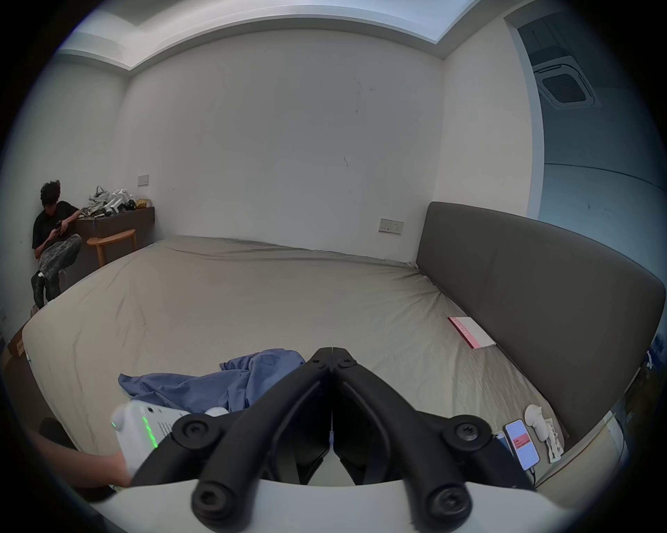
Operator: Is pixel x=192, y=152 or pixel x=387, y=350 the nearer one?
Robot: pixel x=387, y=350
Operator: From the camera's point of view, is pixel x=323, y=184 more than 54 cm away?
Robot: yep
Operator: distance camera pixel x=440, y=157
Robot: about 117.8 cm
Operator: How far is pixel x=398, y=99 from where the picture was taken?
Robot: about 102.9 cm
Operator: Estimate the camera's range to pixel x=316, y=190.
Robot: about 126.4 cm
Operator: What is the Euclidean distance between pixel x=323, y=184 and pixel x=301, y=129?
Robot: about 41.9 cm
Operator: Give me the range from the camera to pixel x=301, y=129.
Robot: about 110.8 cm
